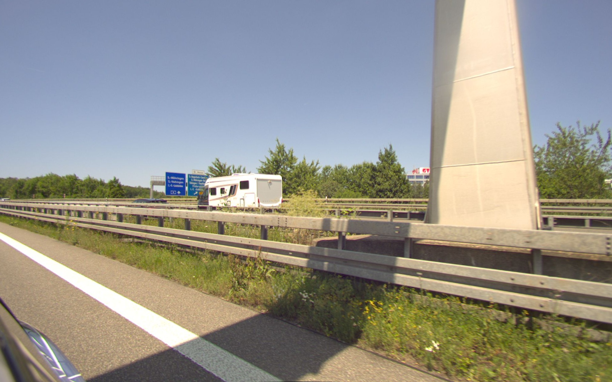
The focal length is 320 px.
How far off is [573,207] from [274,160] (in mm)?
26070

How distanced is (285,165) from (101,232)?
2588cm

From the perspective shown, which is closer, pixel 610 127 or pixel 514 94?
pixel 514 94

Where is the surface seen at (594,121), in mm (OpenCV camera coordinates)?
(17812, -4041, 19333)

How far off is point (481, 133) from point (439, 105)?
0.69 meters

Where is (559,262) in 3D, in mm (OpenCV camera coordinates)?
(2524, 693, 3112)

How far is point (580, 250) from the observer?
119 inches

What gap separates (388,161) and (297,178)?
42.4 feet

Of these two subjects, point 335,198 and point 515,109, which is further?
point 335,198

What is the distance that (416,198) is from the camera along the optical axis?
22832mm

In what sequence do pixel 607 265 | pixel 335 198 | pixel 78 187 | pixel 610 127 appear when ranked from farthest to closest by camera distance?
1. pixel 78 187
2. pixel 335 198
3. pixel 610 127
4. pixel 607 265

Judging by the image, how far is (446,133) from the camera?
4365mm

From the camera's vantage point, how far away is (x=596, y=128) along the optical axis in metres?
18.8

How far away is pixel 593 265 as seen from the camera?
2.97 m

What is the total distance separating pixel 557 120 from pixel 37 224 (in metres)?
31.8

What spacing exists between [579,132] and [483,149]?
71.9 ft

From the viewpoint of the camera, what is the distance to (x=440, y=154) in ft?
14.5

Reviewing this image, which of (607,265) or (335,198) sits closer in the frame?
(607,265)

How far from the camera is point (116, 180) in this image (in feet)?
221

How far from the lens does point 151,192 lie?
62.8 metres

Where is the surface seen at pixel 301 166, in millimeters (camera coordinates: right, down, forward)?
(28, -2505, 34722)

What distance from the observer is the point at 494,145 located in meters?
3.99

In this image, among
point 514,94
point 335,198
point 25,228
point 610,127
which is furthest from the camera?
point 335,198
